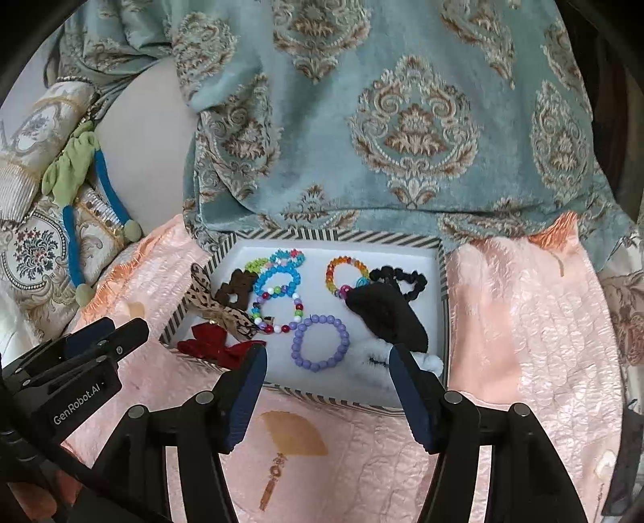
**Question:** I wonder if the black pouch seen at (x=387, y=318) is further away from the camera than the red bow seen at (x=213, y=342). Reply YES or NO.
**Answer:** NO

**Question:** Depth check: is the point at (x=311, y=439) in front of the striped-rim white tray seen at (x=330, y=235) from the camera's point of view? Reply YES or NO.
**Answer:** YES

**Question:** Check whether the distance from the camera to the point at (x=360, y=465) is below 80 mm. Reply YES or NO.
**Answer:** NO

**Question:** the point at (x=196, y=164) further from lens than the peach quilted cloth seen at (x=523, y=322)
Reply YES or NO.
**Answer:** YES

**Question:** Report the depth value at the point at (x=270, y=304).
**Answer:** About 320 mm

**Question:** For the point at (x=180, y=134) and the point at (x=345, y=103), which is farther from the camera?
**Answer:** The point at (x=180, y=134)

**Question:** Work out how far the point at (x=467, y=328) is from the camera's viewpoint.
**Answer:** About 222 mm

